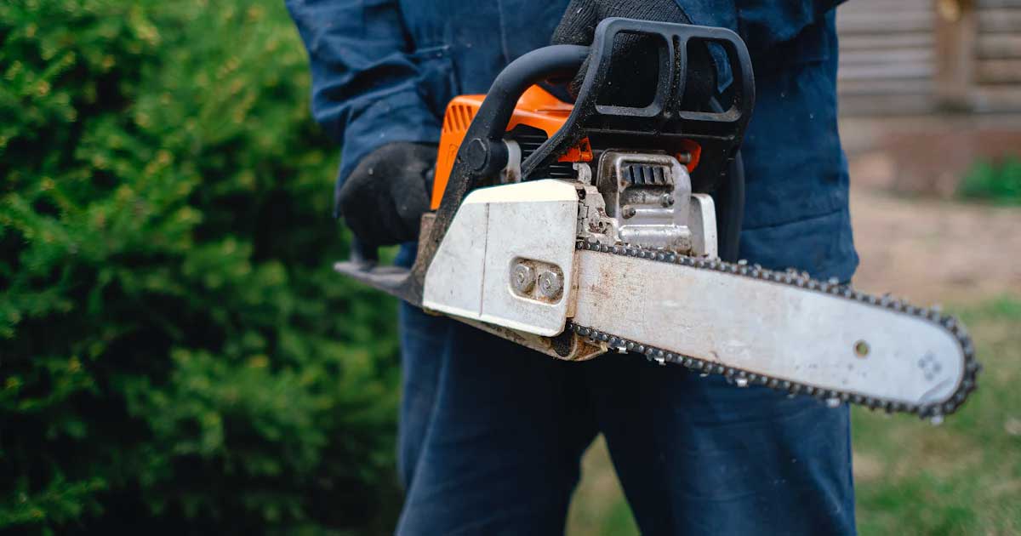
How far off is the black top handle from whoever took this picture? In cm, please. Answer in JSON. -> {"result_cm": 83.4}
I want to know how far the saw chain near (787, 384) is from the chainsaw near (647, 238). In cm, please. Answer in JSON. -> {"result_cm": 16.0}
Check whether the saw chain lies at a greater depth than the black glove near (388, 193). Answer in JSON. -> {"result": false}
